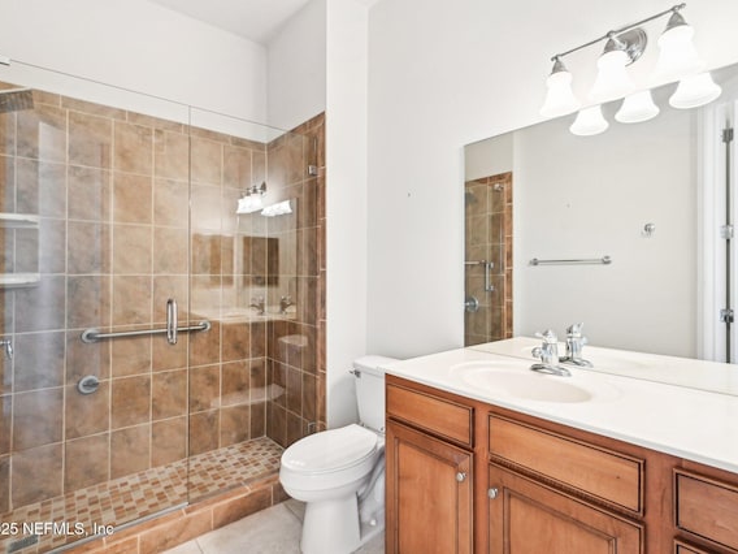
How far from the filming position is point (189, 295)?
227 cm

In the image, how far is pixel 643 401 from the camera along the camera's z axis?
3.20 feet

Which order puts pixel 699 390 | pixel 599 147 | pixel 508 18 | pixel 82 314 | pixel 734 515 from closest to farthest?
pixel 734 515, pixel 699 390, pixel 599 147, pixel 508 18, pixel 82 314

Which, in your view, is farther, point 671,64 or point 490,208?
point 490,208

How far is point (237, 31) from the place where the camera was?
2.59 metres

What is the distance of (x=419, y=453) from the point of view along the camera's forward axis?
125cm

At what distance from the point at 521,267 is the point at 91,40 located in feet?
8.41

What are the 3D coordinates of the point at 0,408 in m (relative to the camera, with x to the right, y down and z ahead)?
(-1.65, 0.59, 1.78)

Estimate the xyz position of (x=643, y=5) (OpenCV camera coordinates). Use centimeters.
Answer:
(87, -86, 117)

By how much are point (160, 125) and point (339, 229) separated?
1204mm

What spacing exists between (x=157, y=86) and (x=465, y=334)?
2.32 meters

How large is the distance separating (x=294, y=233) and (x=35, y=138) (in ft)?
4.09

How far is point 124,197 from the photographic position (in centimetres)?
215

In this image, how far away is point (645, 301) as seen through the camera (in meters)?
1.19

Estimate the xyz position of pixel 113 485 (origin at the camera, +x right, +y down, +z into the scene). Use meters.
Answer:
(-1.34, 1.10, 2.07)

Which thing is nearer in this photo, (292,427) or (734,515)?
(734,515)

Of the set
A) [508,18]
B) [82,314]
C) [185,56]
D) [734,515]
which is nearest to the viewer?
[734,515]

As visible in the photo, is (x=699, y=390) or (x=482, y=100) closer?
(x=699, y=390)

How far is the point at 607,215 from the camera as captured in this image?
1.28 meters

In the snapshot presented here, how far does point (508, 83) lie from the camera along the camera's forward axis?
61.3 inches

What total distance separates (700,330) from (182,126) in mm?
2670

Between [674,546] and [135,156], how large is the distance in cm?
268

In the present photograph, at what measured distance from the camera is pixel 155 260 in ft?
7.36
